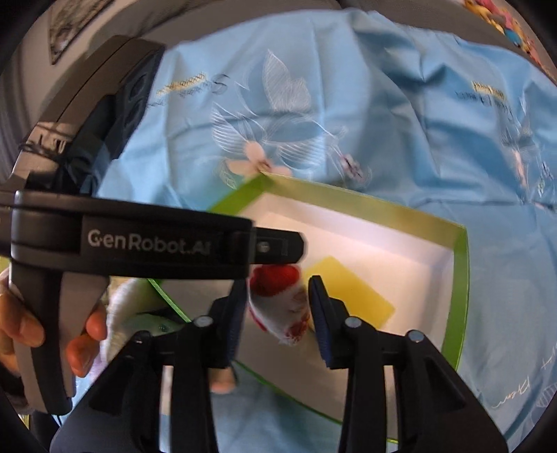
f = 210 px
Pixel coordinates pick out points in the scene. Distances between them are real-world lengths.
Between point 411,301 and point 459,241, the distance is 8.2 centimetres.
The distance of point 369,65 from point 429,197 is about 24.1 centimetres.
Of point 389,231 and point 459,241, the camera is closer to point 459,241.
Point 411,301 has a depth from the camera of 18.6 centimetres.
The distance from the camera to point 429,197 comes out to 30.9 centimetres.
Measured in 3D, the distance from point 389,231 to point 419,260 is 5.6 centimetres.
